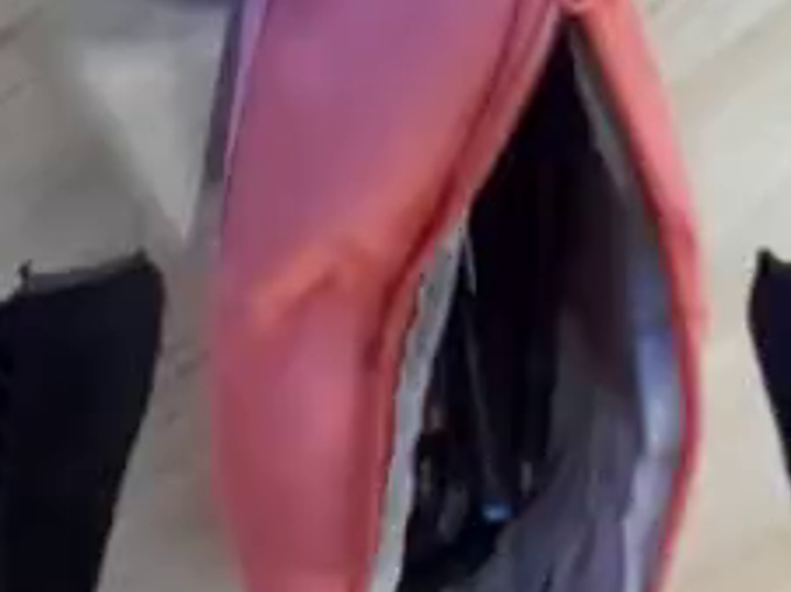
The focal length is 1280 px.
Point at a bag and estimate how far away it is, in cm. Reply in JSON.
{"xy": [516, 530], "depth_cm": 34.9}
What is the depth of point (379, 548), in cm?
28.5
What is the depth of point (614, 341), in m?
0.285
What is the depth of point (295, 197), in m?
0.284
